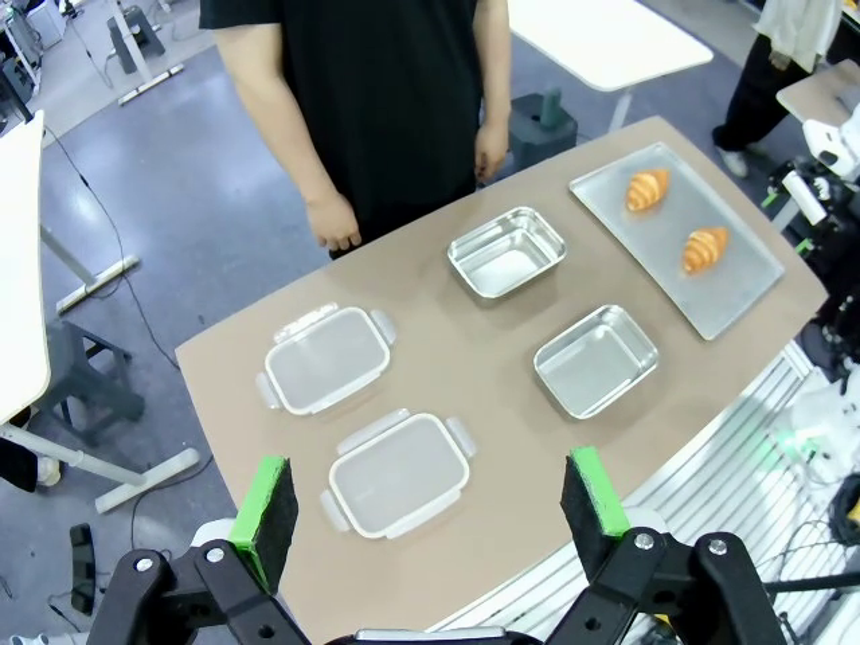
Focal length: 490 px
Give the bread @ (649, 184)'s coordinates in the camera frame, in centimetres, with axes x right, y down, z forward. -> [43.7, -28.8, 87.4]
